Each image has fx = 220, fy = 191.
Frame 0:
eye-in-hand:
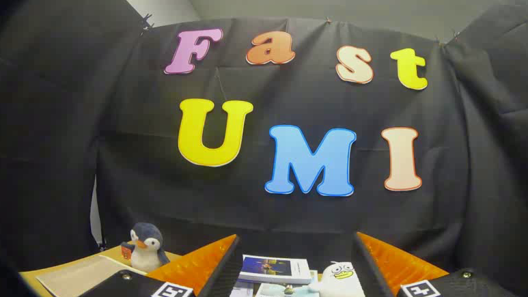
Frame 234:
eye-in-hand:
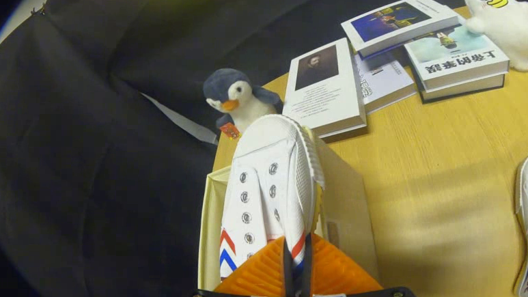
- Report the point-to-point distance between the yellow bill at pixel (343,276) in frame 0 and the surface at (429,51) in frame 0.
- 135.8 centimetres
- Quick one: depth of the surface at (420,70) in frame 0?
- 90.4 centimetres
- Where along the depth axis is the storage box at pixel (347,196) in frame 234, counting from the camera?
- 24.9 centimetres
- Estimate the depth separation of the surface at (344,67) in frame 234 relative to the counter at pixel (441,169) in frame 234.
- 15.4 centimetres
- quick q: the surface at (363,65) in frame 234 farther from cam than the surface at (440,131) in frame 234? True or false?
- True
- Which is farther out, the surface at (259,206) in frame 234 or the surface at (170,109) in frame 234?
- The surface at (170,109) in frame 234
